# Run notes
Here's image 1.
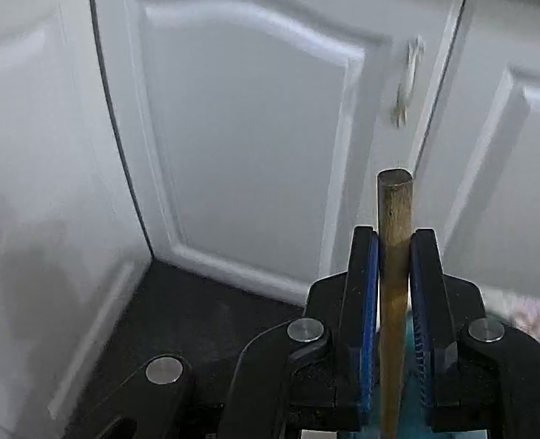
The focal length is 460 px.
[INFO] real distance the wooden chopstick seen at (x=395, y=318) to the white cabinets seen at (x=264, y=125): 469 millimetres
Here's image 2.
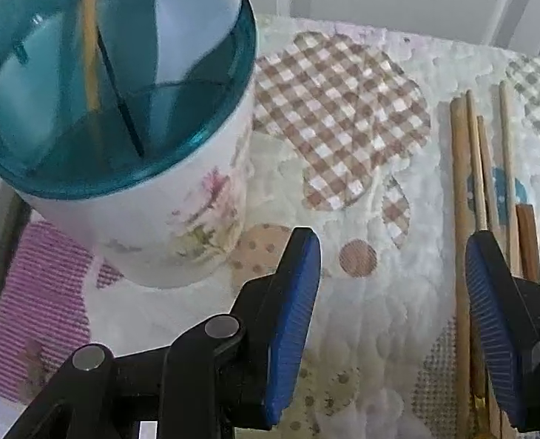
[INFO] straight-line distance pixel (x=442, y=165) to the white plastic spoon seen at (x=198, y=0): 177 millimetres
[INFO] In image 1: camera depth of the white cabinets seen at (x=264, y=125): 564 millimetres
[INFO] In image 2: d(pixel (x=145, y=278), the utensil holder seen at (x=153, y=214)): 77 millimetres
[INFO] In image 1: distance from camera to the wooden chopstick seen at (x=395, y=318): 120 millimetres
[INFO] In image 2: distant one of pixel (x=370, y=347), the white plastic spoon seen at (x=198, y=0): pixel (x=370, y=347)
